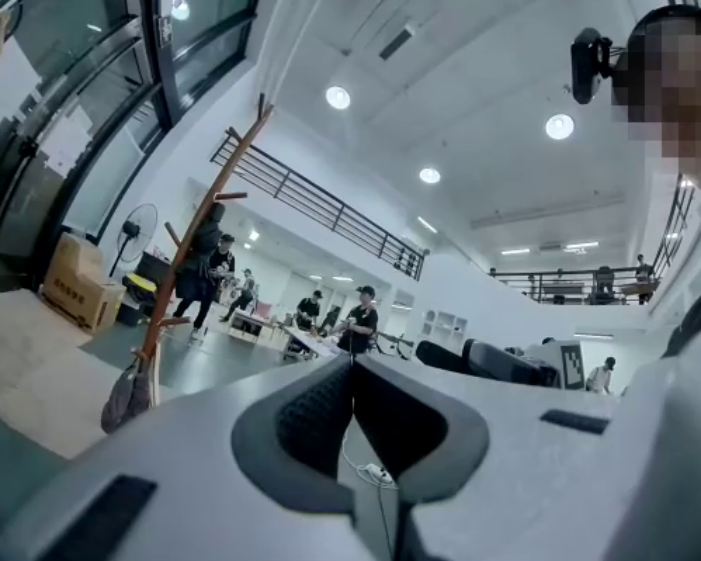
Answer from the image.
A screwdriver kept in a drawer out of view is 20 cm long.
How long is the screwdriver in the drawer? The screwdriver is 20 cm long.
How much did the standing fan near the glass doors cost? The photo can't show what the fan cost, so I can't tell.
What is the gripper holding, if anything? Nothing
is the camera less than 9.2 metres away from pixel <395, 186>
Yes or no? yes
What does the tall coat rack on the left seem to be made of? It seems to be made of wood.
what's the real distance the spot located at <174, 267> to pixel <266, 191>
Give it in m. 3.94 metres
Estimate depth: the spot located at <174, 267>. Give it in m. 0.46 metres
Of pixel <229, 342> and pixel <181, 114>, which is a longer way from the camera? pixel <229, 342>
